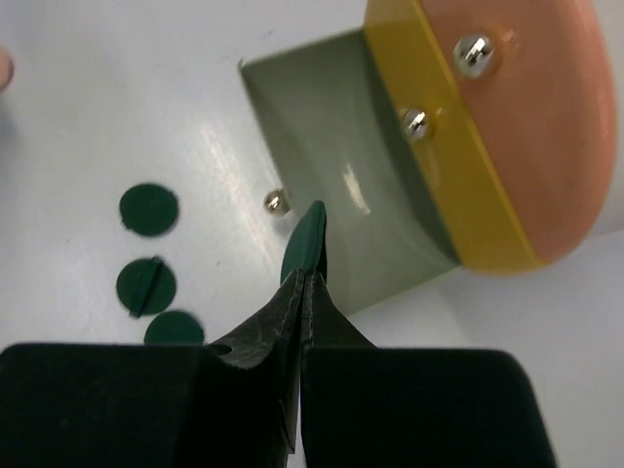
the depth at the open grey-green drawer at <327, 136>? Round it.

Depth: 14 in.

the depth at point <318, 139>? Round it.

Depth: 14 in.

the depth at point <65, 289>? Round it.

Depth: 14 in.

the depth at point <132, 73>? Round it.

Depth: 15 in.

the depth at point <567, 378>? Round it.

Depth: 15 in.

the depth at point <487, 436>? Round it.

Depth: 1 in.

